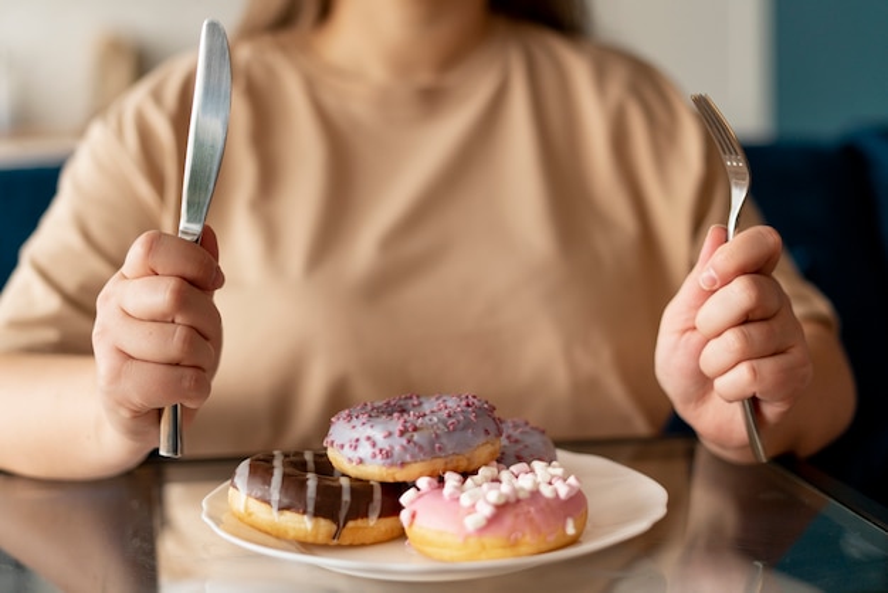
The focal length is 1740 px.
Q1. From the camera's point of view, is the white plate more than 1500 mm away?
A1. Nope

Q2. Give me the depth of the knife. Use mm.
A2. Approx. 880 mm

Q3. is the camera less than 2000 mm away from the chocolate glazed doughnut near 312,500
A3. Yep

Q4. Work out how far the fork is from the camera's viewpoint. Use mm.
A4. Approx. 944 mm

